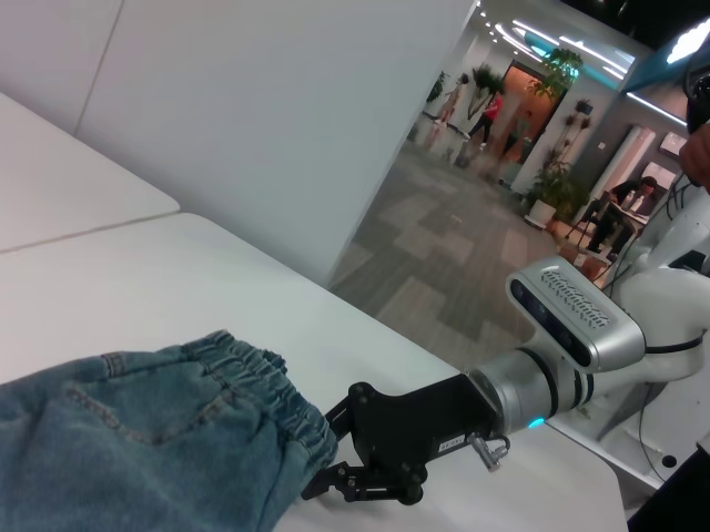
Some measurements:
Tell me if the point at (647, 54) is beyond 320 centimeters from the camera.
yes

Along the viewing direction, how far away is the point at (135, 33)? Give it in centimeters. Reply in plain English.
The camera is 84.9 centimeters from the point at (135, 33).

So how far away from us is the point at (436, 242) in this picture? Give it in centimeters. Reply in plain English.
That's 385.4 centimeters.

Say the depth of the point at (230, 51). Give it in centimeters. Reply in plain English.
I'd estimate 81.9 centimeters.

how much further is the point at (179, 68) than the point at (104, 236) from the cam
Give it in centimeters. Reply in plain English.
Around 17.3 centimeters, I think.

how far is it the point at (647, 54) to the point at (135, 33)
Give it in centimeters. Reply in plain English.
Looks like 526.2 centimeters.

